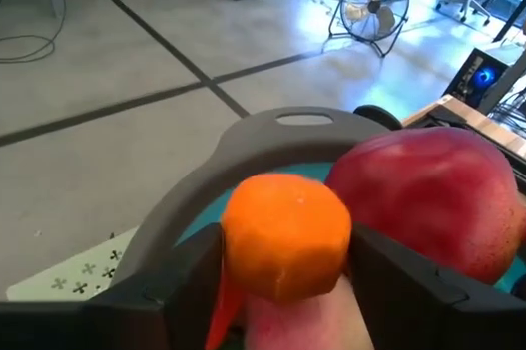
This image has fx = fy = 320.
If the red fruit located at (422, 180) were slid straight toward the small orange located at (284, 216), would it move right or left across the image?
left
After releasing the small orange located at (284, 216), which way in the camera image should the wrist move to get to the red fruit located at (422, 180), right or left?
right
